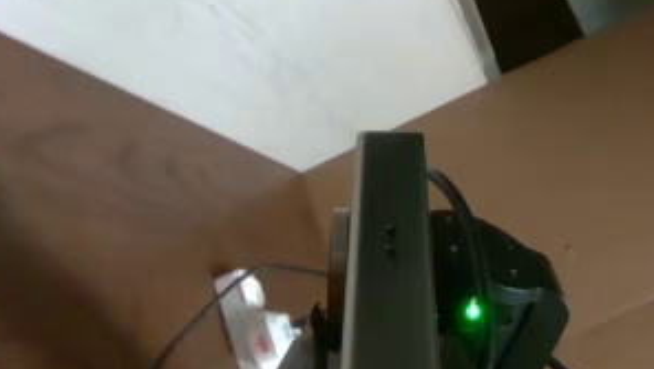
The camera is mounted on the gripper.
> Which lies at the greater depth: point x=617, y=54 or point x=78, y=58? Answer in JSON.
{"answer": "point x=617, y=54"}
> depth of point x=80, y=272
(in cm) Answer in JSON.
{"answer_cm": 59.9}
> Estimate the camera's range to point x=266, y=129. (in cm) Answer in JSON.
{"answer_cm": 103.1}
